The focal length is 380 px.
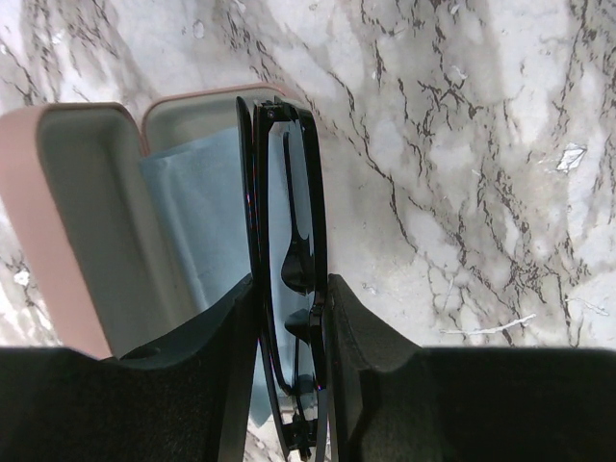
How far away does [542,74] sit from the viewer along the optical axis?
0.138 m

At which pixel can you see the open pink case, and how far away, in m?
(57,221), 0.101 m

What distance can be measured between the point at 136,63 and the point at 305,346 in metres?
0.137

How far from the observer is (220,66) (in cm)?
15.5

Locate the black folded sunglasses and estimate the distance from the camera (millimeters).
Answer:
(289, 192), 127 millimeters

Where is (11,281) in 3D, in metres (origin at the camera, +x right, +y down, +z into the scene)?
(-0.176, 0.027, 0.218)

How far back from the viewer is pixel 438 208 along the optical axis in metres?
0.163

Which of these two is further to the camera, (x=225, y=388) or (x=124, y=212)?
(x=124, y=212)

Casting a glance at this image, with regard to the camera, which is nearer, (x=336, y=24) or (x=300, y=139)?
(x=300, y=139)

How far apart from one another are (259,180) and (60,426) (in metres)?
0.095

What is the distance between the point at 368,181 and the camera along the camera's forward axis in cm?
16.3

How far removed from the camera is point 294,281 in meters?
0.130

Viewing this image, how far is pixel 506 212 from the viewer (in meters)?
0.159

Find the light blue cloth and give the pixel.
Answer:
(202, 221)

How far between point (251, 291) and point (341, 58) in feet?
0.315

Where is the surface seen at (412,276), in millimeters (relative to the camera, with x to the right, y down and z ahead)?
(47, 19, 177)

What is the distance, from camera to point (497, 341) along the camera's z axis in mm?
182

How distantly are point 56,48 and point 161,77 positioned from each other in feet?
0.162

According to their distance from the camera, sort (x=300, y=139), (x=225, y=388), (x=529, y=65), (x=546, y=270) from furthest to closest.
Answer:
1. (x=546, y=270)
2. (x=529, y=65)
3. (x=300, y=139)
4. (x=225, y=388)

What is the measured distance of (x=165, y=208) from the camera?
0.495 feet
